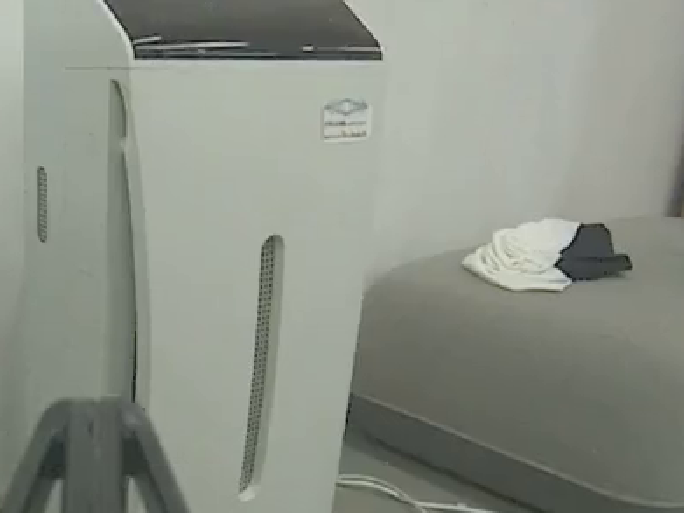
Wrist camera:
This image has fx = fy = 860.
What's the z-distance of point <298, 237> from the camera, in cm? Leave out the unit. 94.5
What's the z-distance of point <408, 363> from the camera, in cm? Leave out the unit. 146.9
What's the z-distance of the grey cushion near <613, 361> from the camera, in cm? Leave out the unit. 128.2
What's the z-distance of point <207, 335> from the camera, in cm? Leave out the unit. 88.3
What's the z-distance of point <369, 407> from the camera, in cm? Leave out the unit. 152.5
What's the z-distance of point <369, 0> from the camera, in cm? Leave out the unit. 143.0
